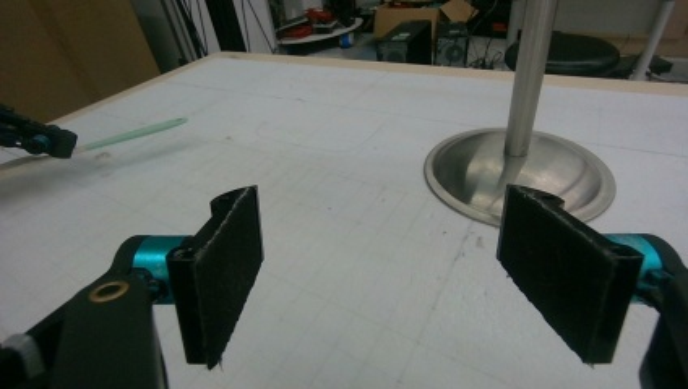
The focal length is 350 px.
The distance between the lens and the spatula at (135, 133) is 412 millimetres.
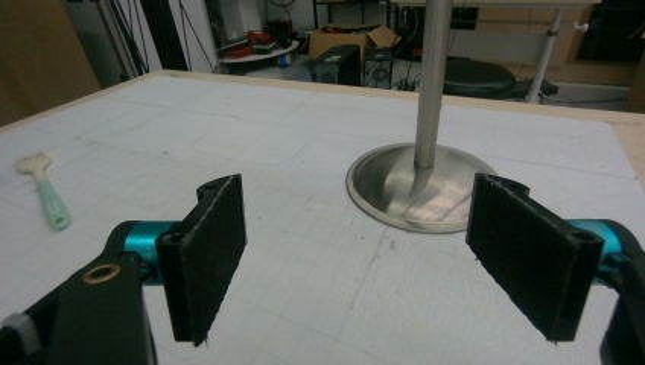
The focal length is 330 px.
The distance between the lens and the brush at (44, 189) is 358 millimetres.
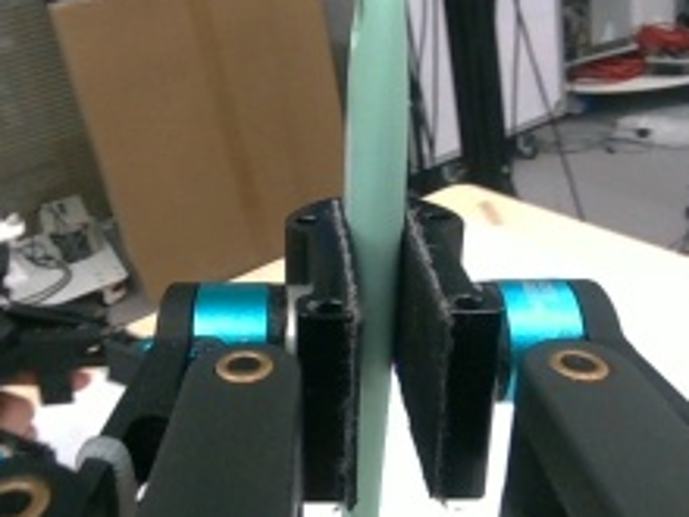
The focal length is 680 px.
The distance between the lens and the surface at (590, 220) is 2163 millimetres.
